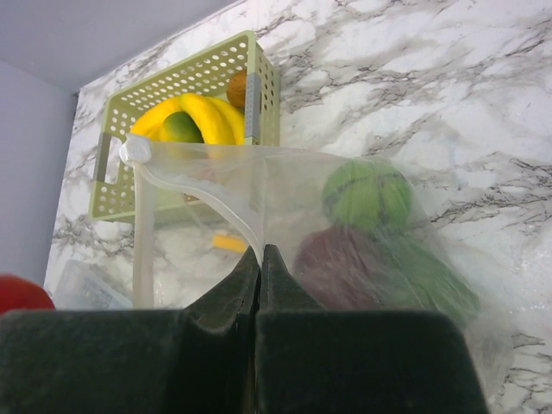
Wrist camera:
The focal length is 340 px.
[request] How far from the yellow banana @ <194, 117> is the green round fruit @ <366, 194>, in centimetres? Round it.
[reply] 25
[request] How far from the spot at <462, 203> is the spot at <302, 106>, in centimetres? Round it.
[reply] 23
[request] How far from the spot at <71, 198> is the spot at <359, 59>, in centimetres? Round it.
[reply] 62
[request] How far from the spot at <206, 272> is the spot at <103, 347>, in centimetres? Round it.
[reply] 44
